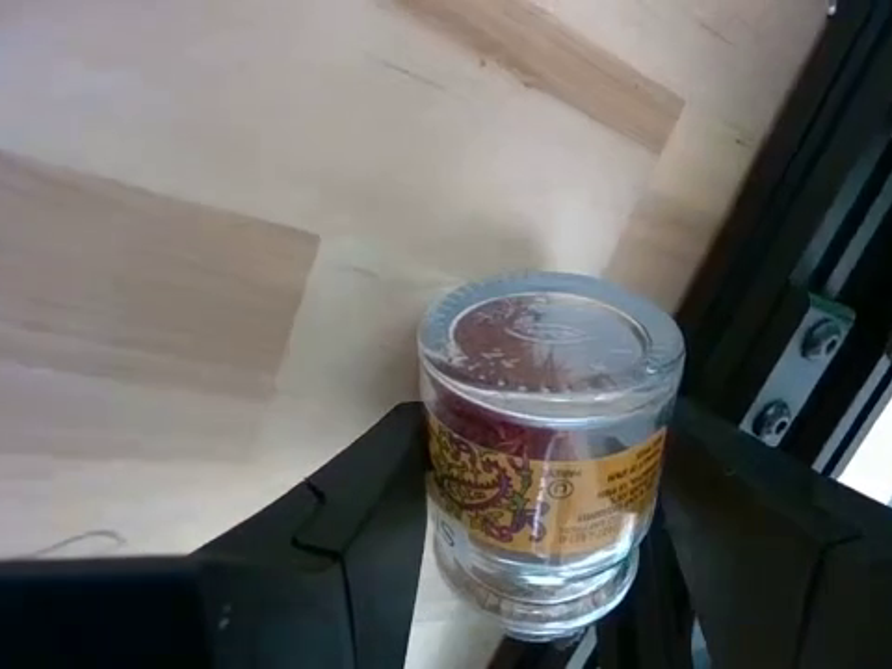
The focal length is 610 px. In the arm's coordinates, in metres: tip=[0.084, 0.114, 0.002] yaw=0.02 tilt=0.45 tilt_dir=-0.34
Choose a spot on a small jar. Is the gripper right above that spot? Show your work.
Small jar: pixel (549, 350)
Going straight down, the gripper lands at: (554, 433)
Gap right in the image: about -0.007 m
Gap up in the image: about 0.023 m
Image right, in the arm's axes = (cos(yaw), sin(yaw)) = (cos(0.02), sin(0.02)) = (1.000, 0.020)
Image up, in the arm's axes = (-sin(yaw), cos(yaw)) = (-0.020, 1.000)
Move = gap right * image right + gap up * image up = -0.007 * (1.000, 0.020) + 0.023 * (-0.020, 1.000) = (-0.007, 0.023) m
Goal = tip + move = (0.084, 0.114) + (-0.007, 0.023) = (0.077, 0.137) m
Distance to move = sqrt((-0.007)^2 + 0.023^2) = 0.024 m
Lined up (within 0.02 m)? 0.024 >= 0.02, so no
